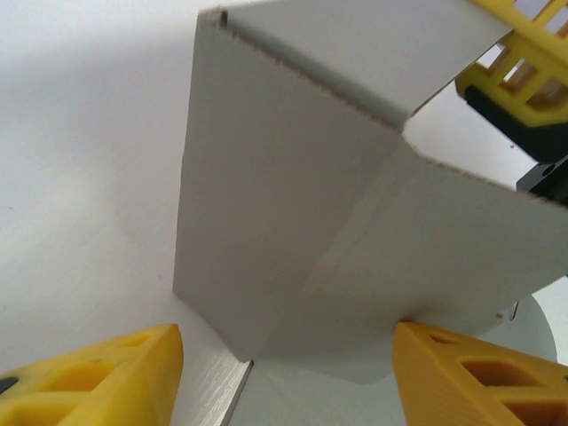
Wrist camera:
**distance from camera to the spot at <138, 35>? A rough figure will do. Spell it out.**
one hundred seventy-four millimetres

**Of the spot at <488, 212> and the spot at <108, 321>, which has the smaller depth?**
the spot at <488, 212>

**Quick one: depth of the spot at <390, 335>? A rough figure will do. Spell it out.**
one hundred millimetres

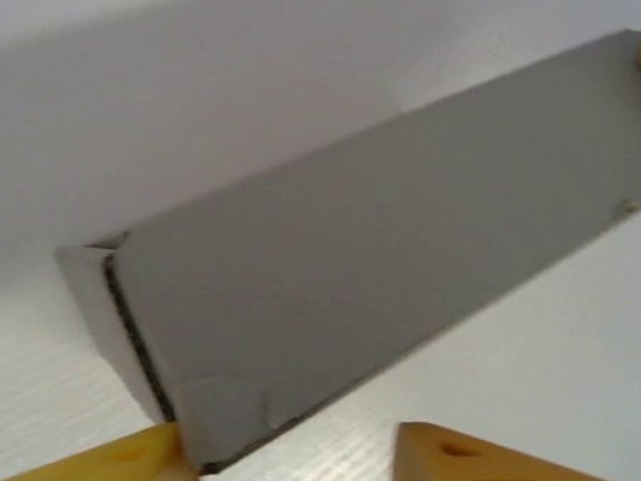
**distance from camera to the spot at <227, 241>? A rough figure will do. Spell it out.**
eighty-five millimetres

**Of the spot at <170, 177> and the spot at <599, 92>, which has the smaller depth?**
the spot at <599, 92>

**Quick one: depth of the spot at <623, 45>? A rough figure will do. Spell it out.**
one hundred forty-one millimetres

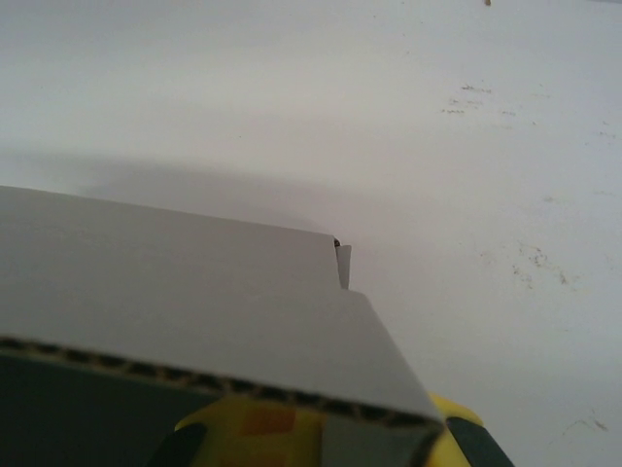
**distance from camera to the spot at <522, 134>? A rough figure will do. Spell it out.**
two hundred forty-nine millimetres

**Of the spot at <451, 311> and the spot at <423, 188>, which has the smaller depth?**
the spot at <451, 311>

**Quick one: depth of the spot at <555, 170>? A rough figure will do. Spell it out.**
two hundred thirty-four millimetres

